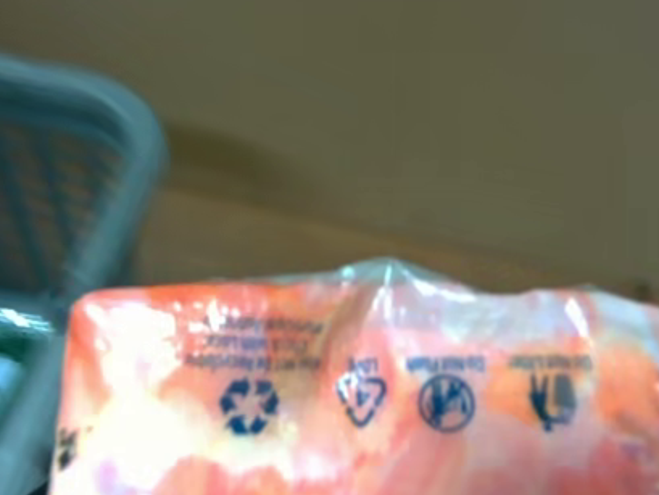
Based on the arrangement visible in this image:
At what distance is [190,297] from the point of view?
0.210ft

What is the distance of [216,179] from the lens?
0.658 metres

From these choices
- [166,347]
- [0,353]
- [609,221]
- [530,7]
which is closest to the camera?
[166,347]

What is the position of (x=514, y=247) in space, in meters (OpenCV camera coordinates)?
(0.241, 0.000, 0.665)

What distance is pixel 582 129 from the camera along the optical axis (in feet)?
1.671

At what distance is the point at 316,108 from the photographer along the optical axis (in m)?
0.546

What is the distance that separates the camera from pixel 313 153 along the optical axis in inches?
23.59

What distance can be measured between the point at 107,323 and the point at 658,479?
64 millimetres

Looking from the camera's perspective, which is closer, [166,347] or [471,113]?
[166,347]

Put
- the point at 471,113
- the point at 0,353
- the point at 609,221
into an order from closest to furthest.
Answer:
the point at 0,353, the point at 471,113, the point at 609,221

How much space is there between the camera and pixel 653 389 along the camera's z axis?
58mm

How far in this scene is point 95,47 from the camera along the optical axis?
1.747 ft

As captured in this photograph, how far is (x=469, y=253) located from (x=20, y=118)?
50.4 centimetres

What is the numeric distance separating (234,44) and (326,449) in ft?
1.652

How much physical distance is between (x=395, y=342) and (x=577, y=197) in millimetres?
595

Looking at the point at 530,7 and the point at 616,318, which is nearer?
the point at 616,318

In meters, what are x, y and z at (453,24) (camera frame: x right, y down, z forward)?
(0.109, -0.195, 0.449)

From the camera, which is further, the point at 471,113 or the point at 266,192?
the point at 266,192

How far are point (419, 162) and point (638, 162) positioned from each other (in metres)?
0.230

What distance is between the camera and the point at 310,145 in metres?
0.589

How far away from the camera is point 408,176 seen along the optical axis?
23.68 inches

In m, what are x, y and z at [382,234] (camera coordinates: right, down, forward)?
(0.069, -0.017, 0.665)

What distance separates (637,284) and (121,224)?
2.128 ft
